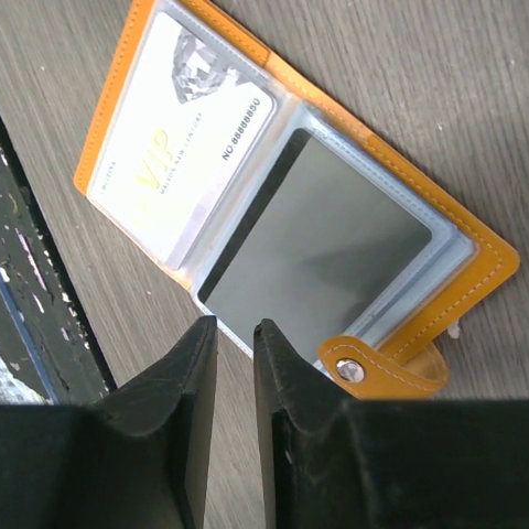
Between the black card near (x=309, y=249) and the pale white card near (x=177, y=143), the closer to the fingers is the black card.
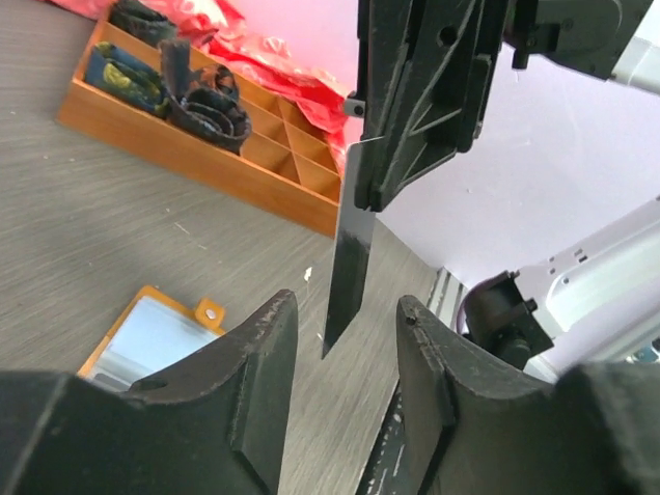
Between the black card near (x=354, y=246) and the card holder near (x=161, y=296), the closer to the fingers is the black card.
